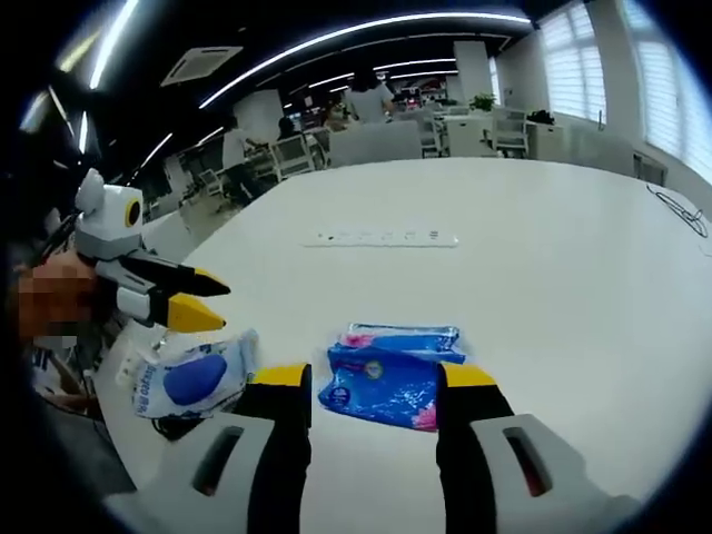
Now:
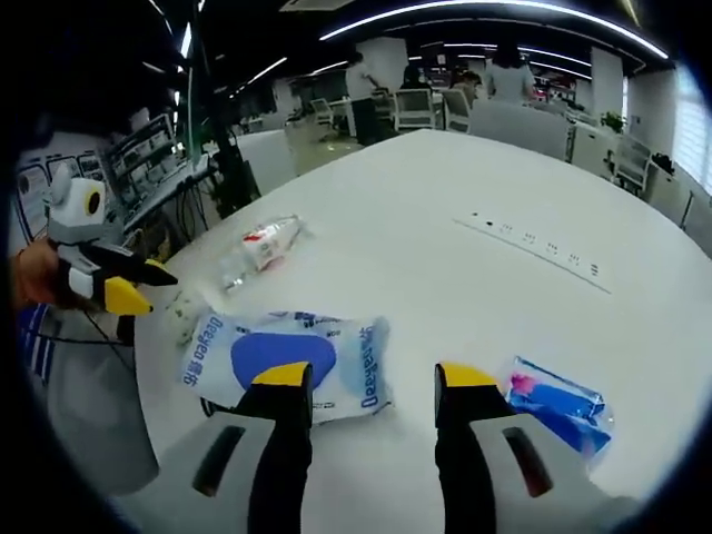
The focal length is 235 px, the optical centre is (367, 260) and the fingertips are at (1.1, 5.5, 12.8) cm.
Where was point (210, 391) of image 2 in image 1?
[157, 412]
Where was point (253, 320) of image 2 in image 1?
[175, 359]
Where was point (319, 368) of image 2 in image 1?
[216, 374]
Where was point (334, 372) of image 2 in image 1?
[225, 376]
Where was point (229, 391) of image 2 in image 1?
[167, 407]
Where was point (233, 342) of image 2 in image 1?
[163, 377]
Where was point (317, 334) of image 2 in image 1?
[214, 353]
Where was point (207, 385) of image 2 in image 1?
[154, 409]
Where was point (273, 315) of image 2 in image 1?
[187, 352]
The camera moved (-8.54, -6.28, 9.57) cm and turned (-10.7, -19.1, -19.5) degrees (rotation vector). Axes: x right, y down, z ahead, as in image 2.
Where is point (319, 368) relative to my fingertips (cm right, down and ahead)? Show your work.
In image 1: (216, 374)
Lens distortion: large, but it has little effect on this depth
Without the rotation = (216, 374) rotated by (10.7, 19.1, 19.5) degrees = (297, 279)
Disparity in y = 279 - 368 = -89 px
Pixels from centre = 279 - 260 = 19 px
Depth = (focal length × move down - pixels from centre × move ahead) / disparity = (235 × (-6.28) - 19 × 9.57) / (-89) = (-1475.8 - 181.83) / (-89) = -1657.63 / (-89) = 18.6 cm
Right of the camera ≈ -4.2 cm
Down from the camera ≈ 9.4 cm
Offset = (right, down, depth) - fingertips = (-4.2, 9.4, 18.6) - (1.1, 5.5, 12.8) = (-5.3, 3.9, 5.8) cm
Between the fingers? no
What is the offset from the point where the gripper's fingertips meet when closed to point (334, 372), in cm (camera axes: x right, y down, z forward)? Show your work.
In image 1: (225, 376)
Lens distortion: large, but it has little effect on this depth
Without the rotation = (225, 376) rotated by (10.7, 19.1, 19.5) degrees = (303, 283)
Disparity in y = 283 - 372 = -89 px
Pixels from centre = 283 - 260 = 23 px
Depth = (focal length × move down - pixels from centre × move ahead) / disparity = (235 × (-6.28) - 23 × 9.57) / (-89) = (-1475.8 - 220.11) / (-89) = -1695.91 / (-89) = 19.1 cm
Right of the camera ≈ -3.0 cm
Down from the camera ≈ 9.9 cm
Offset = (right, down, depth) - fingertips = (-3.0, 9.9, 19.1) - (1.1, 5.5, 12.8) = (-4.1, 4.4, 6.3) cm
Between the fingers? no
